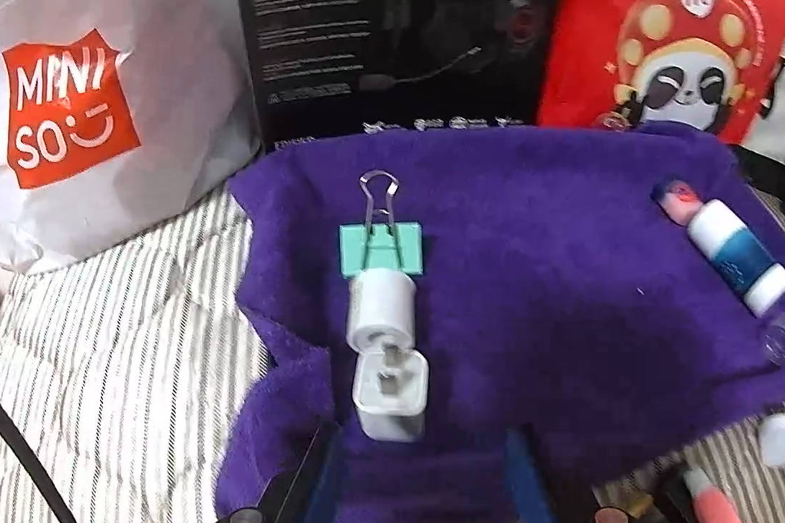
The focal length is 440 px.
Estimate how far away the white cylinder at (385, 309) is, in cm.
19.0
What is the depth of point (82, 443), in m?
0.172
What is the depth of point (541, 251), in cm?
24.9
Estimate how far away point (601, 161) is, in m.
0.284
